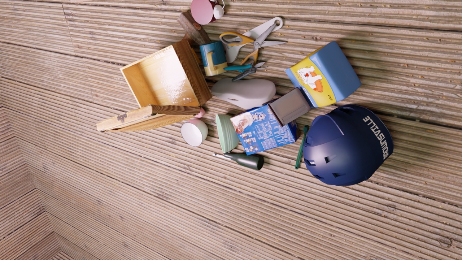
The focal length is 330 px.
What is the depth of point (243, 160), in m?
1.304
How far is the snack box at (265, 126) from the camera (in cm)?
117.6
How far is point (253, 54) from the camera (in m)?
1.085
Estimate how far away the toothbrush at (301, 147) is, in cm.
118.1
